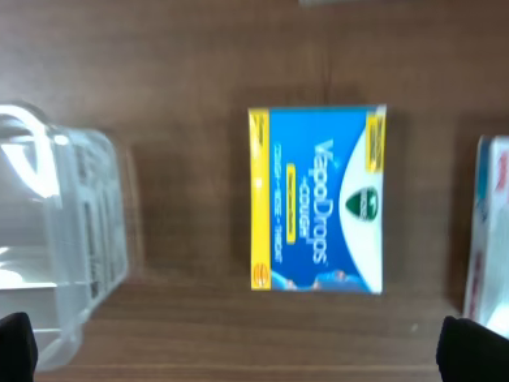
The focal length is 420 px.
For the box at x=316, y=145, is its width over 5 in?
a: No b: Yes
a

